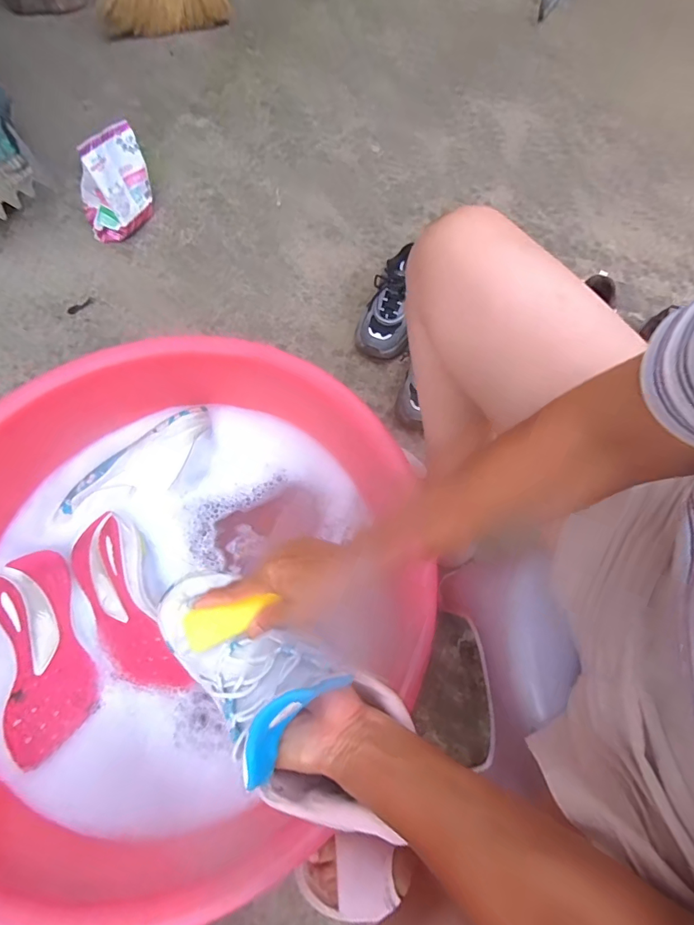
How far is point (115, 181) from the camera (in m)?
1.001
